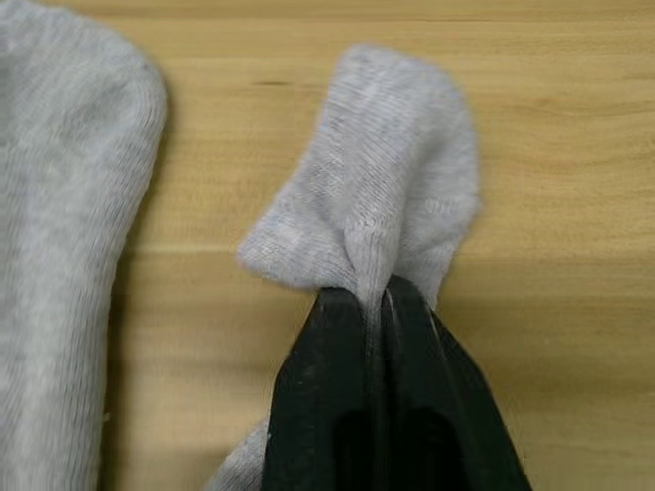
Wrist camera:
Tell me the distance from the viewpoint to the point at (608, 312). about 0.105 meters
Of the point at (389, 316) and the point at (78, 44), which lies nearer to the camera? the point at (389, 316)
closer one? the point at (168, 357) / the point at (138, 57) the point at (168, 357)
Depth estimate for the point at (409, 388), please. about 0.062 meters
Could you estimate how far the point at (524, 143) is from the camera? about 0.122 meters
